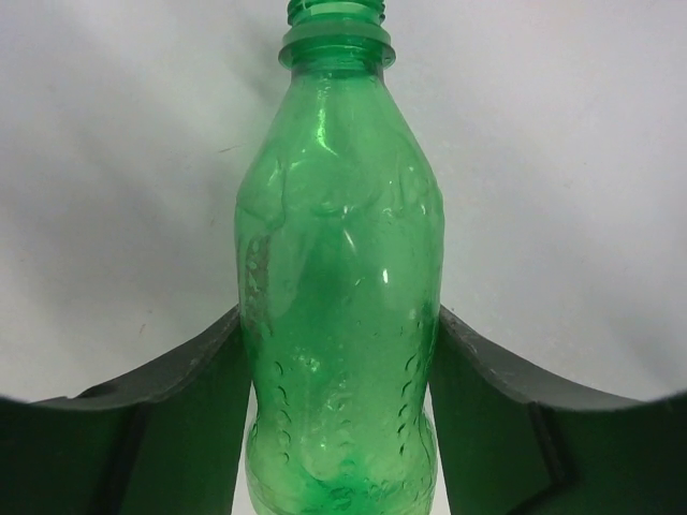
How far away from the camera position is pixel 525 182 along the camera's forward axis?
0.167 metres

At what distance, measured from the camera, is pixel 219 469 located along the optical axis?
10.3 cm

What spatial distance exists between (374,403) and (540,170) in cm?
11.5

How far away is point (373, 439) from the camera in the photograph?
11.5 cm

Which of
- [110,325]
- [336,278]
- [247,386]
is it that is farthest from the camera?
[110,325]

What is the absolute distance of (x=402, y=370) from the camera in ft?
0.374

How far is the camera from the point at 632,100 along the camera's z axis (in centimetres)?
16.6

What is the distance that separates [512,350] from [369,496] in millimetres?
94

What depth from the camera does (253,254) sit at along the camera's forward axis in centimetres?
10.7

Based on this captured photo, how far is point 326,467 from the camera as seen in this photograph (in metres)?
0.115

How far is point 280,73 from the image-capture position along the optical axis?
14.6 centimetres

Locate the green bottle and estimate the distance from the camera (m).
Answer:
[338, 268], 0.102 m

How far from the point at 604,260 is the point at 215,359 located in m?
0.164

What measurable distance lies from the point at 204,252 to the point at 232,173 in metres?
0.031

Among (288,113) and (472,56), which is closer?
(288,113)

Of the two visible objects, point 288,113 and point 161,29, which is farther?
point 161,29

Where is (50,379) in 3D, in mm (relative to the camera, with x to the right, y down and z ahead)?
(-110, 44, 154)

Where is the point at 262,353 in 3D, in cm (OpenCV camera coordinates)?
(-2.3, 2.5, 11.4)
